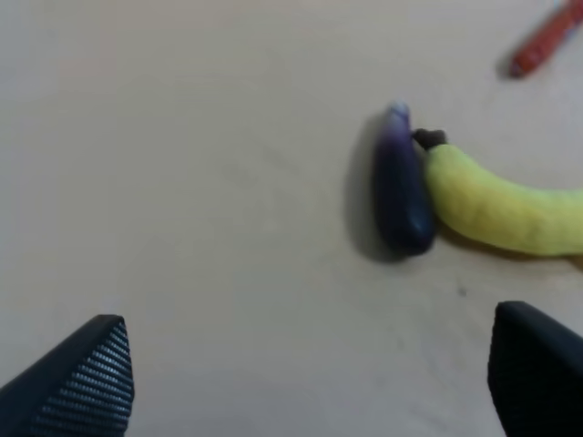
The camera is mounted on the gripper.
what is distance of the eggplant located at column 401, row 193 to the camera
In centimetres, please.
40.4 centimetres.

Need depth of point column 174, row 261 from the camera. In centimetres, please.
41.0 centimetres.

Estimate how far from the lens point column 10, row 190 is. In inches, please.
17.3 inches.

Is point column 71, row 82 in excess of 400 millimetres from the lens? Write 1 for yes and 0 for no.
1

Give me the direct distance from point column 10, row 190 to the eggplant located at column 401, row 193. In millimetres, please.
303 millimetres.

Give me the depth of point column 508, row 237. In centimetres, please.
40.0 centimetres.

